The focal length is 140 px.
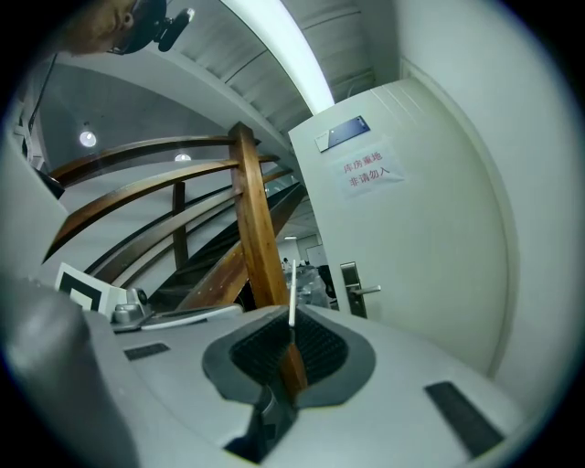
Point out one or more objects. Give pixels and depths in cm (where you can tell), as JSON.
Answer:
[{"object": "lock plate", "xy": [350, 286], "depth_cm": 57.3}, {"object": "key", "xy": [291, 307]}]

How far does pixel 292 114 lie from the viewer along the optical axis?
1.089 meters

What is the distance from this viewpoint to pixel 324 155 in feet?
2.064

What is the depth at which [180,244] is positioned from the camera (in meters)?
1.356

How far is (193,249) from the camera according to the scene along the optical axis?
1.545 metres

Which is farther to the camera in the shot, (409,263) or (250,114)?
(250,114)

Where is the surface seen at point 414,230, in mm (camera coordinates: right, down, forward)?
(473, -17, 438)

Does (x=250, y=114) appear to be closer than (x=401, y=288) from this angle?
No

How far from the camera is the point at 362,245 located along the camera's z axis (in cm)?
55.3

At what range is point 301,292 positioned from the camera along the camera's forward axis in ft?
3.654

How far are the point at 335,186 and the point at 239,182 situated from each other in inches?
21.87

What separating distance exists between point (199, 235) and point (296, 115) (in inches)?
73.01

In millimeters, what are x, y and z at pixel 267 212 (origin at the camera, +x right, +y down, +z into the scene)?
(-159, -137, 825)

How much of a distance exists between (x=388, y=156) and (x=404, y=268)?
0.470 metres

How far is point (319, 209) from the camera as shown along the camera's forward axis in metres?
0.657

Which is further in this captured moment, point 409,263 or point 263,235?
point 263,235

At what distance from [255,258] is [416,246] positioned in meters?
0.736

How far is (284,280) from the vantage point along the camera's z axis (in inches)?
30.37
